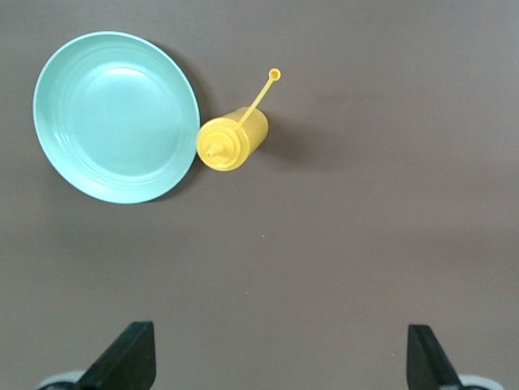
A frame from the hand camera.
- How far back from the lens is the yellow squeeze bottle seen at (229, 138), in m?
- About 0.370 metres
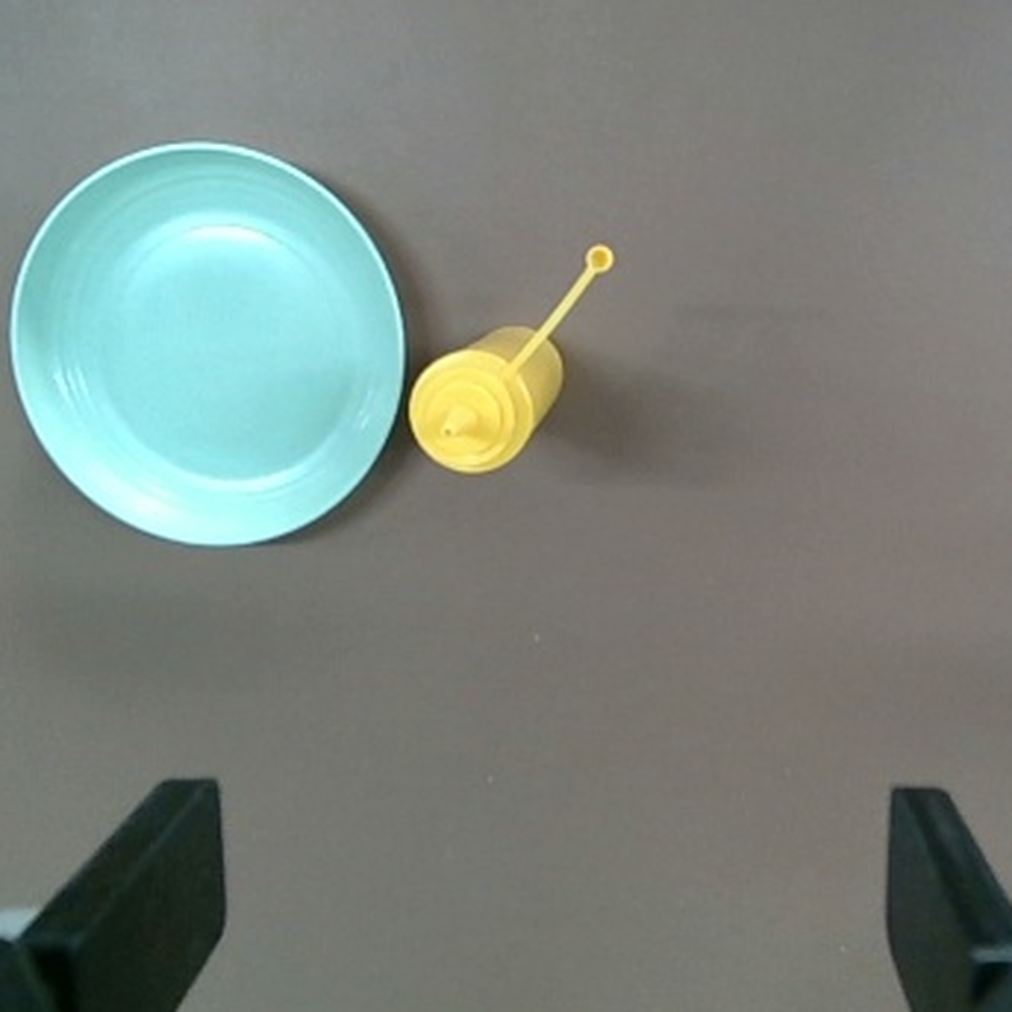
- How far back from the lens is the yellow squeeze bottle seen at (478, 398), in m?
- About 0.428 metres
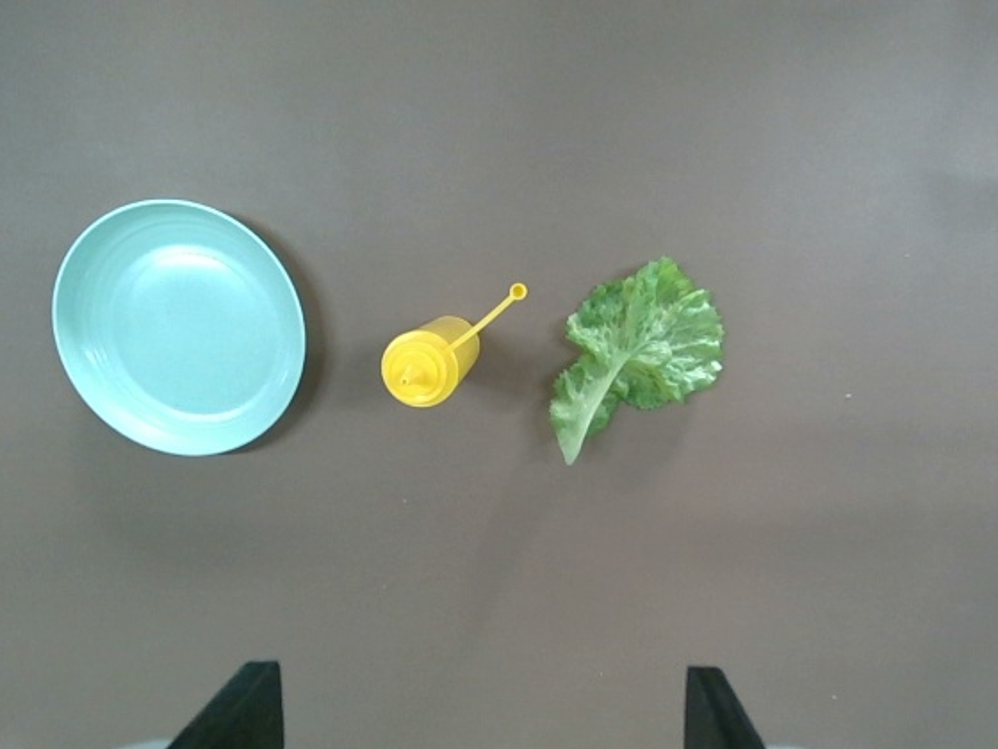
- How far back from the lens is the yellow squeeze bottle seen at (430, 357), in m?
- About 0.411 metres
